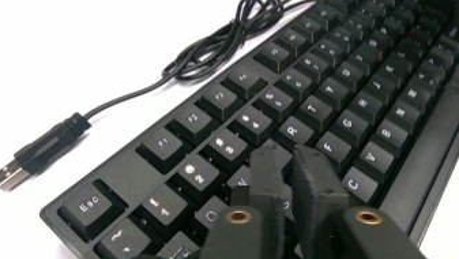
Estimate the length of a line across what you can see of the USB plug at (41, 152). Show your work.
Actual span: about 1.2 cm
Opposite edges: (34, 142), (49, 163)
Span in pixels = sqrt((49 - 34)^2 + (163 - 142)^2) = 26 px
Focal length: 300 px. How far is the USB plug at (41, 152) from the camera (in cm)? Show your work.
Distance from the camera = focal length * actual span / span in pixels = 300 * 1.2 / 26 = 13.8 cm
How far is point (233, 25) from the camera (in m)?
0.20
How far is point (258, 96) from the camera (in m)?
0.15
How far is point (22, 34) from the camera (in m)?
0.19
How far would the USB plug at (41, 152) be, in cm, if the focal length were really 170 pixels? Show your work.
Distance from the camera = focal length * actual span / span in pixels = 170 * 1.2 / 26 = 7.8 cm
